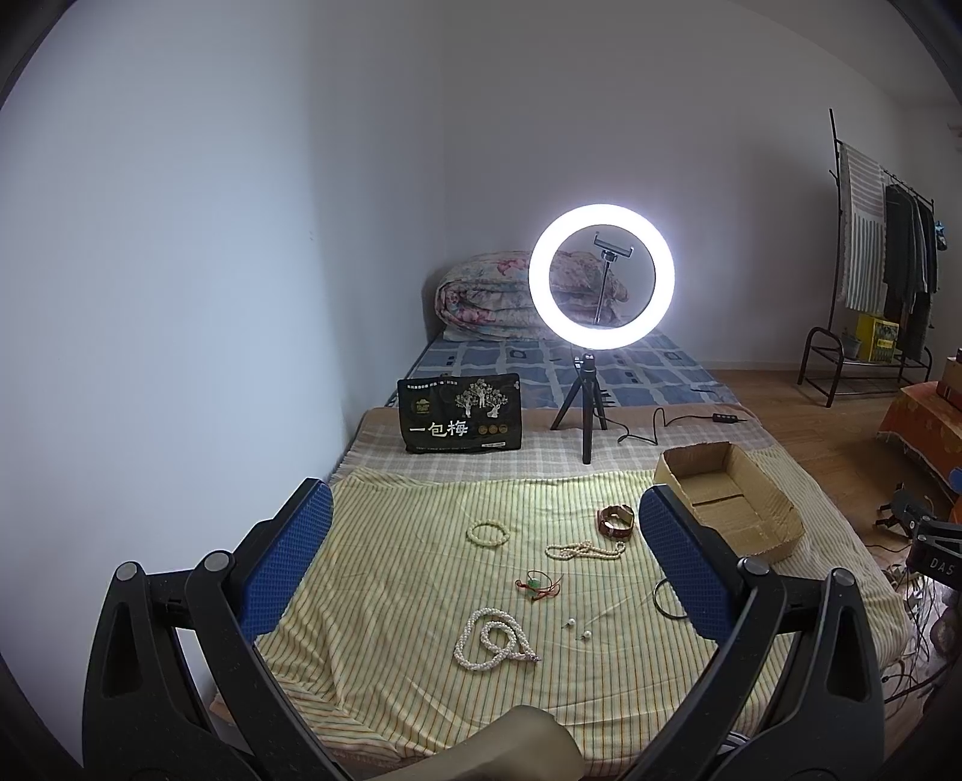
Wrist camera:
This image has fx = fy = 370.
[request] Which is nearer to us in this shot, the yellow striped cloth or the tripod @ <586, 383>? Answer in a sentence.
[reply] Of the tripod @ <586, 383> and the yellow striped cloth, the one nearer the lens is the yellow striped cloth.
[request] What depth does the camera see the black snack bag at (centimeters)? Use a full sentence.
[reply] The distance between the camera and the black snack bag comes out to 70.8 centimetres.
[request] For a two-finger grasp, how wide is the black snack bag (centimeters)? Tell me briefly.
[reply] The width of the black snack bag is 14.7 centimetres.
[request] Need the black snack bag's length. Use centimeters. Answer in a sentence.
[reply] The actual length of the black snack bag is close to 23.4 centimetres.
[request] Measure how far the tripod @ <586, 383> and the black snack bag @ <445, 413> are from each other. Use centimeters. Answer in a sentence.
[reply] The black snack bag @ <445, 413> lies at a distance from the tripod @ <586, 383> of about 27.5 centimetres.
